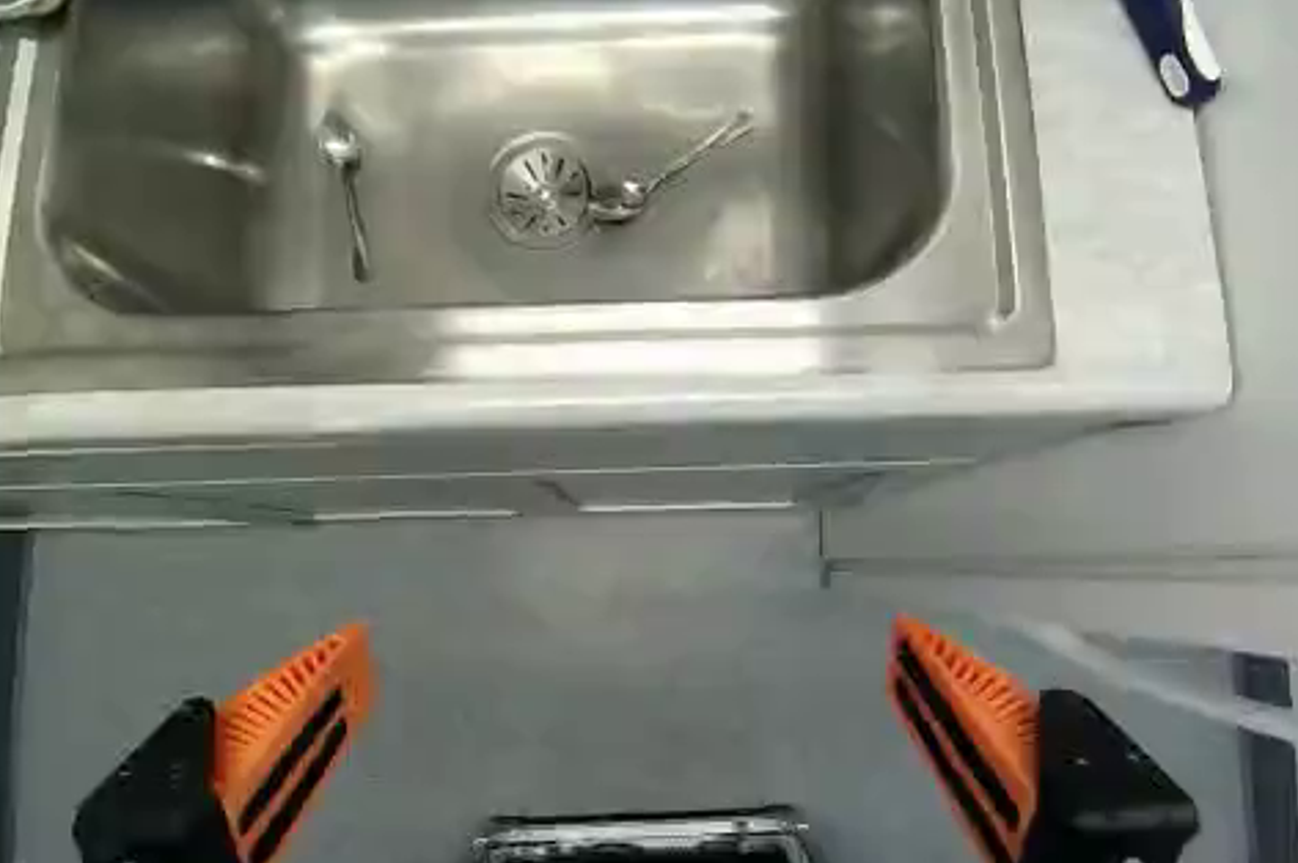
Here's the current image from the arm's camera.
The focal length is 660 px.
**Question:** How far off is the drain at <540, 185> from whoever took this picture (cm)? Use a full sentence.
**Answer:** The depth of the drain at <540, 185> is 60.0 centimetres.

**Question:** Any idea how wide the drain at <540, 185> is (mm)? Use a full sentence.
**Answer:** The drain at <540, 185> measures 88 millimetres across.

